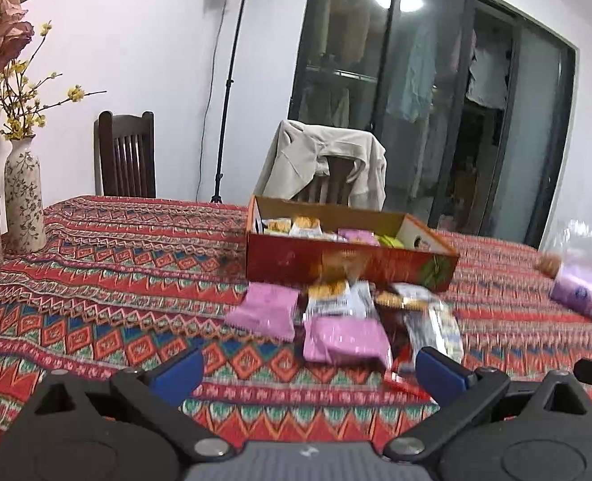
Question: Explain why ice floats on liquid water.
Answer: Ice floats because water expands as it freezes, making ice less dense than liquid water.

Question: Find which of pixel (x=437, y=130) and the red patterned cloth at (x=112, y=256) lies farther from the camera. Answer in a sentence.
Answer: When pixel (x=437, y=130) and the red patterned cloth at (x=112, y=256) are compared by camera distance, the farther is pixel (x=437, y=130).

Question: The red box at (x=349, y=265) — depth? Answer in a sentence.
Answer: From the lens, the red box at (x=349, y=265) is about 1.4 feet away.

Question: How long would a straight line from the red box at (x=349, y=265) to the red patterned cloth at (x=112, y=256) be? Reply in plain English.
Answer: Straight-line distance, the red box at (x=349, y=265) to the red patterned cloth at (x=112, y=256): 1.2 feet.

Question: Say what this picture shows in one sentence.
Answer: A gripper with blue pads faces a table with a red patterned cloth, where an open box and a group of small packets sit in a room with chairs and a glass-fronted wardrobe.

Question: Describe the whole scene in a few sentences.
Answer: A table covered with a red patterned cloth holds an open red box, with several pink, white and clear packets lying in front of it. Black gripper fingers with blue pads reach in from the bottom of the view. Behind the table are a dark wooden chair, a chair with a light-coloured garment draped over it, and a tall glass-doored wardrobe with clothes hanging inside.

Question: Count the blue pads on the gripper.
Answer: Two blue pads

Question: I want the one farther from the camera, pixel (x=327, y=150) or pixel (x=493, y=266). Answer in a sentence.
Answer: Checking pixel (x=327, y=150) against pixel (x=493, y=266), the farther from the camera turns out to be pixel (x=327, y=150).

